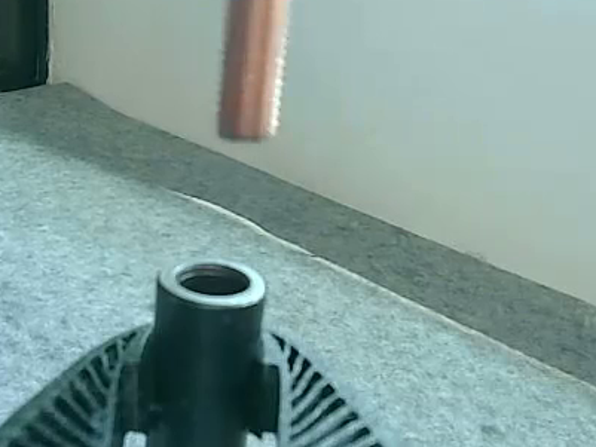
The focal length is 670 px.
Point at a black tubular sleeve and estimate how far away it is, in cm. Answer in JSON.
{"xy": [207, 364], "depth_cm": 11.2}
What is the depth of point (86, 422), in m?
0.098
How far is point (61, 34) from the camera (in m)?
0.756
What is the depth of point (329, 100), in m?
0.551
